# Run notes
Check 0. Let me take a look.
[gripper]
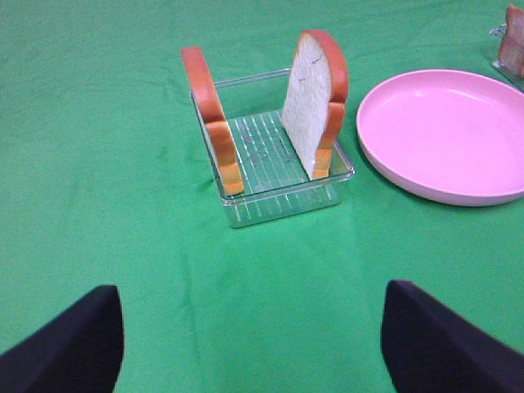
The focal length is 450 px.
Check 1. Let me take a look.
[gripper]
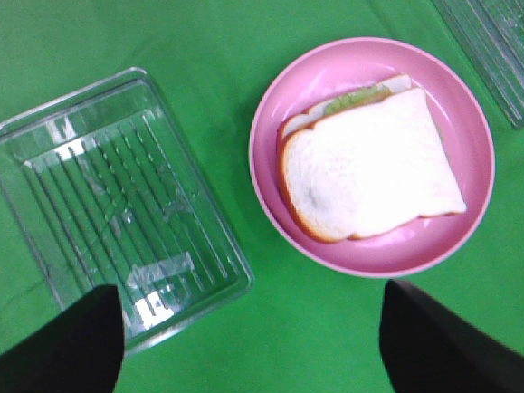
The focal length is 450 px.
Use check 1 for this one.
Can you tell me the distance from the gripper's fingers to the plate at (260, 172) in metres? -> From the fingertips, the distance to the plate at (260, 172) comes to 0.258 meters.
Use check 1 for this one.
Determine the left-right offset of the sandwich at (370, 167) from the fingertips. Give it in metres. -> In the left-right direction, the sandwich at (370, 167) is displaced from the claw by 0.099 meters right.
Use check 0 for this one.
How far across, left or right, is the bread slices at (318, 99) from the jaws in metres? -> With respect to the gripper tips, the lateral displacement of the bread slices at (318, 99) is 0.069 meters right.
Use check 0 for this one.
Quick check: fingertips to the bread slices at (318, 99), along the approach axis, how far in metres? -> The forward distance from the fingertips along the approach axis to the bread slices at (318, 99) is 0.329 meters.
